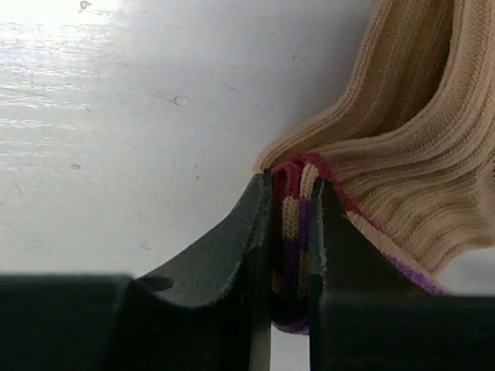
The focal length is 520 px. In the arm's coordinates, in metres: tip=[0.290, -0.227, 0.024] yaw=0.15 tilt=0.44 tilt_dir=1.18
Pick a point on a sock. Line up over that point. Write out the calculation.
Sock: pixel (456, 146)
Spot straight below the gripper: (292, 168)
Error right in the image ≈ 0.046 m
Error up in the image ≈ 0.010 m
Image right, in the arm's axes = (cos(yaw), sin(yaw)) = (cos(0.15), sin(0.15)) = (0.989, 0.149)
Image up, in the arm's axes = (-sin(yaw), cos(yaw)) = (-0.149, 0.989)
Move = error right × image right + error up × image up = 0.046 × (0.989, 0.149) + 0.010 × (-0.149, 0.989) = (0.044, 0.017) m
Goal = tip + move = (0.290, -0.227) + (0.044, 0.017) = (0.334, -0.210) m
Distance to move = √(0.044² + 0.017²) = 0.047 m
Lined up before moving (within 0.02 m)? 0.047 ≥ 0.02, so no
